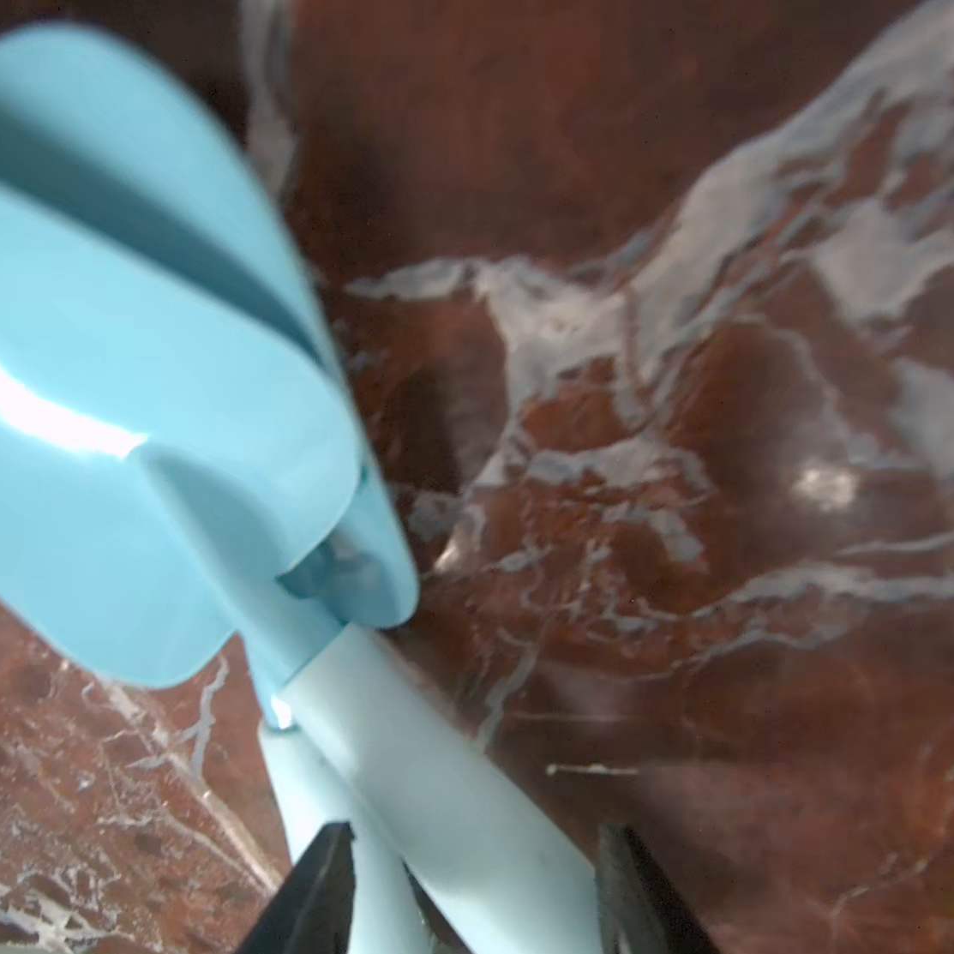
In this image, how far are the gripper's fingertips from the white handle at (493, 859)? Answer in centimetres.
0.3 centimeters

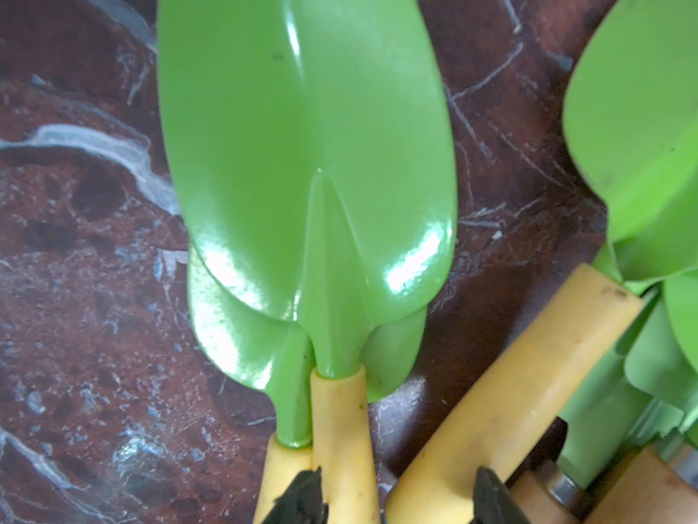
In this image, how far are the gripper's fingertips from the green shovel at (302, 90)?
1) 10.0 centimeters
2) 19.2 centimeters
3) 5.2 centimeters
1

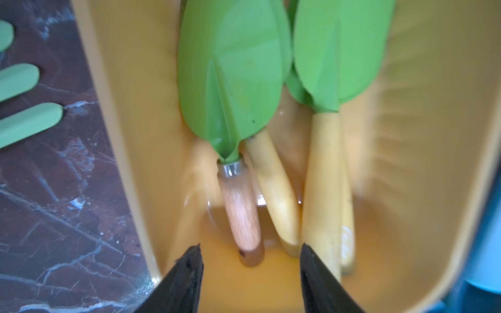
In this image, how far are the gripper's fingertips from the yellow bin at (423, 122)?
1) 7.9 centimeters
2) 5.1 centimeters
3) 3.2 centimeters
4) 12.4 centimeters
4

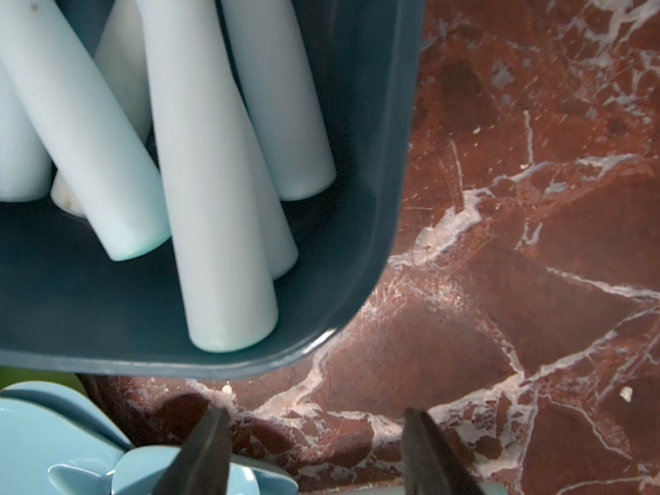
In this image, how far are the gripper's fingertips from the white handle at (76, 117)?
1) 10.2 centimeters
2) 19.1 centimeters
1

